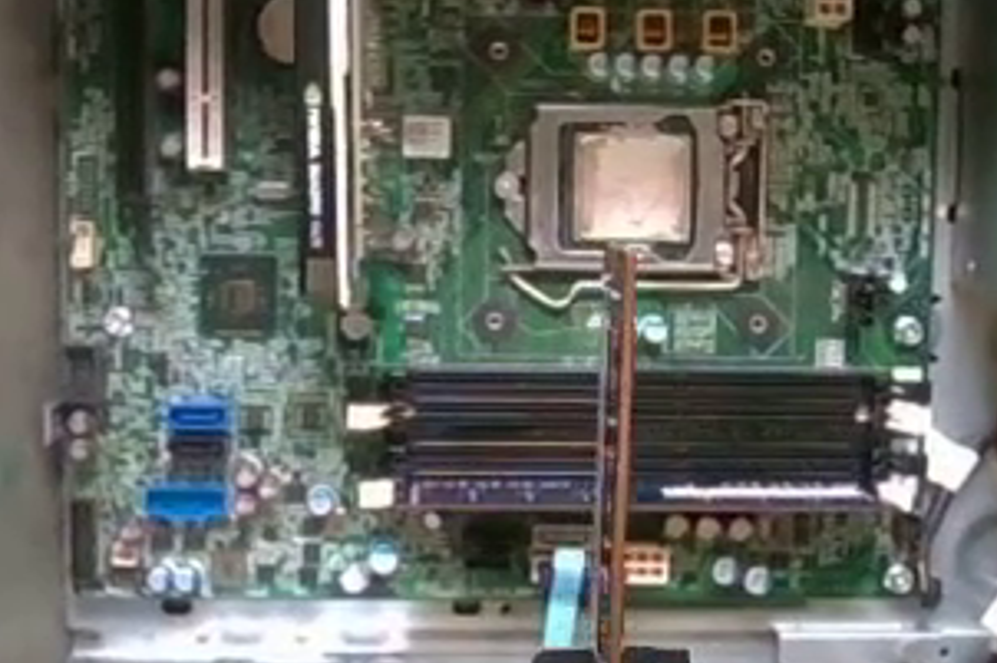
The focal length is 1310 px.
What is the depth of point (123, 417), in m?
0.37
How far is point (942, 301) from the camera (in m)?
0.39
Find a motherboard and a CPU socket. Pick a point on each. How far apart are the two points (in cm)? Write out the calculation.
Motherboard: pixel (434, 31), depth ≈ 36.4 cm
CPU socket: pixel (655, 179), depth ≈ 36.4 cm
Difference across the image ≈ 7.4 cm
Depth difference = 36.4 − 36.4 = 0.0 cm
Total distance = √(difference across the image² + depth difference²) = √(7.4² + 0.0²) = 7.4 cm
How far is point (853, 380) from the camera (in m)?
0.37
